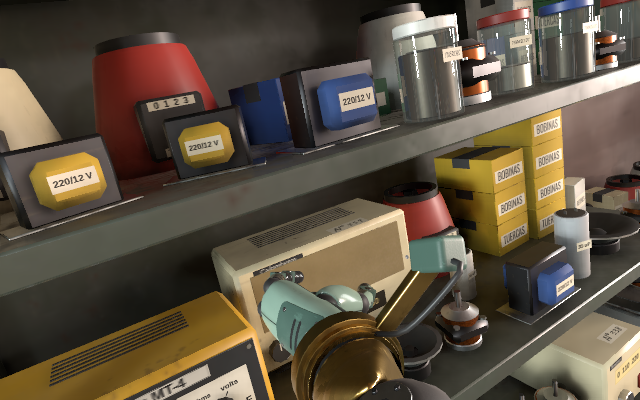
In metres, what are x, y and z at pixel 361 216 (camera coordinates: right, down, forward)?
(0.062, 0.025, 0.619)

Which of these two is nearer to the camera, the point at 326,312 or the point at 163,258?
the point at 326,312

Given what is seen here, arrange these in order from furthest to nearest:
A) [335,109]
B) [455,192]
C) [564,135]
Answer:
[564,135]
[455,192]
[335,109]

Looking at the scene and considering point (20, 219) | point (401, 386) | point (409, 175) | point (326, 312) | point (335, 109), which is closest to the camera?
point (401, 386)

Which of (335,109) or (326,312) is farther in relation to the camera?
(335,109)

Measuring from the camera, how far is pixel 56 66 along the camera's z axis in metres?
0.575

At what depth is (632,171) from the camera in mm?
1314

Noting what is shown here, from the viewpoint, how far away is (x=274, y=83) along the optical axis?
48.3 cm

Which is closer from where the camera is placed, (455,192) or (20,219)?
(20,219)

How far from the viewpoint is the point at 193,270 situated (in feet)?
2.320

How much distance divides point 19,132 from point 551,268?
0.650 metres

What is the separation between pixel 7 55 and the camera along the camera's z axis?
1.793ft

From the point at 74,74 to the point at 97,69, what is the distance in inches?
6.80

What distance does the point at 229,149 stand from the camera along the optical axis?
350 millimetres

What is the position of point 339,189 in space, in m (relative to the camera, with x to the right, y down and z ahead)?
(0.039, -0.021, 0.833)

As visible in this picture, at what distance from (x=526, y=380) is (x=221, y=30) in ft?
2.853

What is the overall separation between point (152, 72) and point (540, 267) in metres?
0.542

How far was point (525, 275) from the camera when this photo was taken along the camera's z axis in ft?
1.818

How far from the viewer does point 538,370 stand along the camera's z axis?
0.794 metres

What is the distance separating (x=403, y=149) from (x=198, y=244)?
17.71 inches

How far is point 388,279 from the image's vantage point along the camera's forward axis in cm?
62.0

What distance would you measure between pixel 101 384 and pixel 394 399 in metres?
0.319

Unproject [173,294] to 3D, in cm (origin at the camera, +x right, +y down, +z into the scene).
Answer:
(-24.6, 15.9, 69.6)
